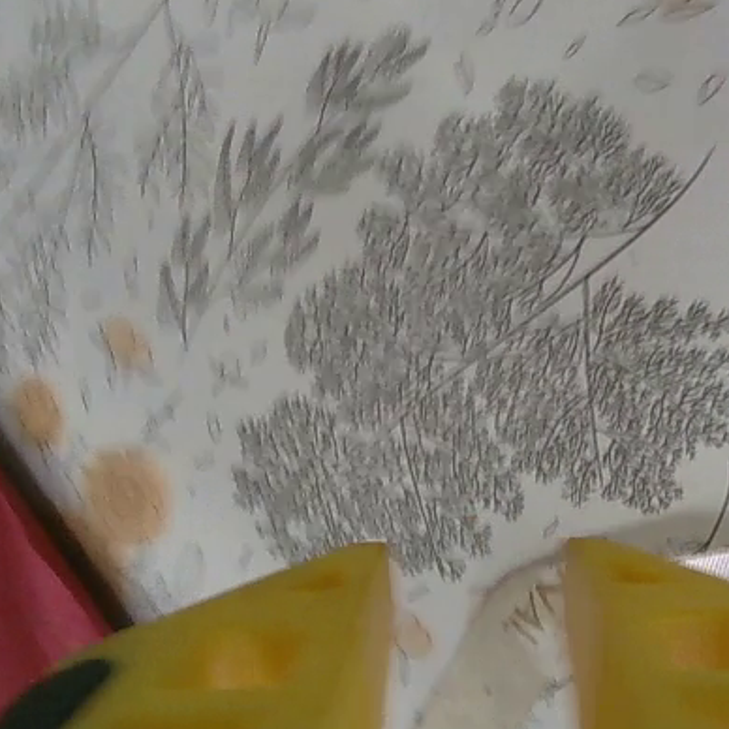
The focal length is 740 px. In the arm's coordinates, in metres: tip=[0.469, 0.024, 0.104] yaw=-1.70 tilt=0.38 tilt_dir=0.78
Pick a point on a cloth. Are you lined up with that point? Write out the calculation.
Cloth: pixel (523, 318)
Going straight down, the gripper lands at: (584, 371)
Offset right in the image ≈ -0.015 m
Offset up in the image ≈ 0.012 m
Image right, in the arm's axes = (cos(yaw), sin(yaw)) = (cos(-1.70), sin(-1.70)) = (-0.129, -0.992)
Image up, in the arm's axes = (-sin(yaw), cos(yaw)) = (0.992, -0.129)
Move = offset right × image right + offset up × image up = -0.015 × (-0.129, -0.992) + 0.012 × (0.992, -0.129) = (0.014, 0.013) m
Target = tip + move = (0.469, 0.024) + (0.014, 0.013) = (0.483, 0.037) m
Length of the move = √(0.014² + 0.013²) = 0.019 m
Lined up (within 0.02 m)? 0.019 < 0.02, so yes
